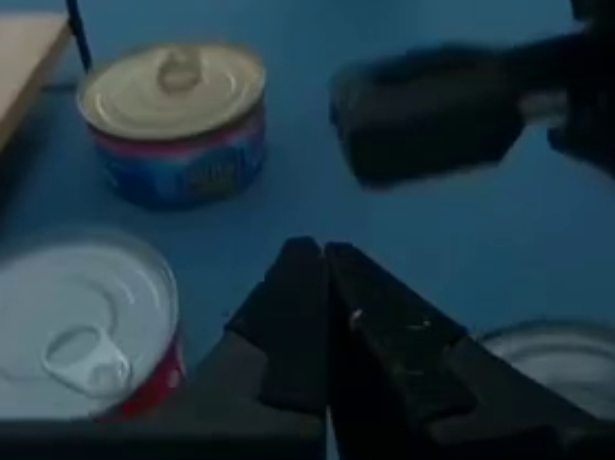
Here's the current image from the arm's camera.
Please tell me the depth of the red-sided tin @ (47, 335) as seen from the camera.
Roughly 23 cm from the viewpoint.
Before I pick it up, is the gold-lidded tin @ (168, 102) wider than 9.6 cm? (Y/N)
N
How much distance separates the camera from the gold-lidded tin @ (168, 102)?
That's 32 cm.
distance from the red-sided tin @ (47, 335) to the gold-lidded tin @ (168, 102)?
That's roughly 12 cm.
